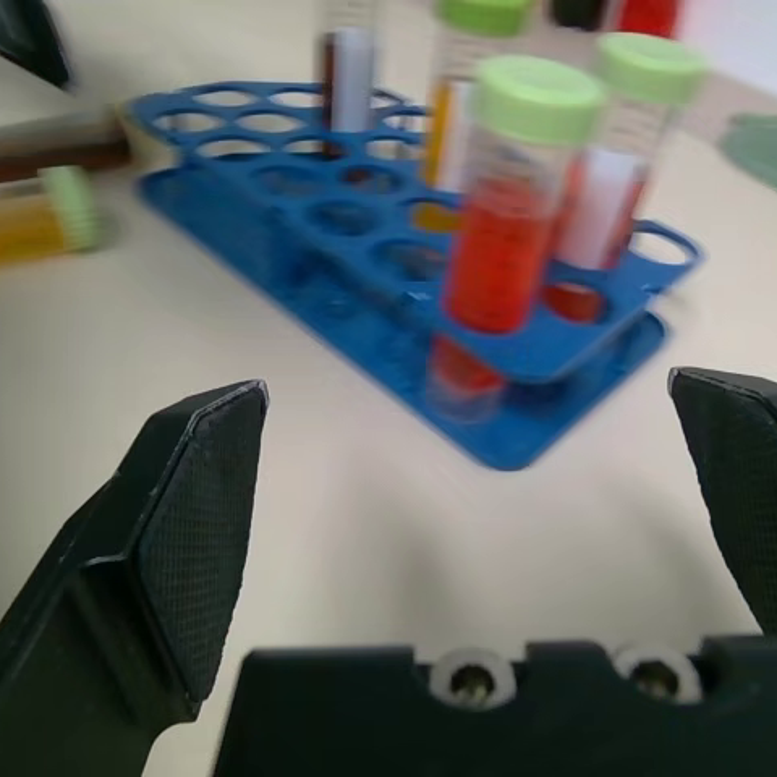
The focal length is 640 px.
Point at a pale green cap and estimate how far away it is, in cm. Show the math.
Location: (67, 186)
Edge pixels: (60, 167), (87, 249)
Size in pixels = √((87 − 60)² + (249 − 167)²) = 86 px
Physical size ≈ 3.3 cm
Depth = focal length × physical size ÷ size in pixels = 640 × 3.3 ÷ 86 = 24.6 cm
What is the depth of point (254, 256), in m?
0.265
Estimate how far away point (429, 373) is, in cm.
22.8
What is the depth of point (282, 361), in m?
0.238
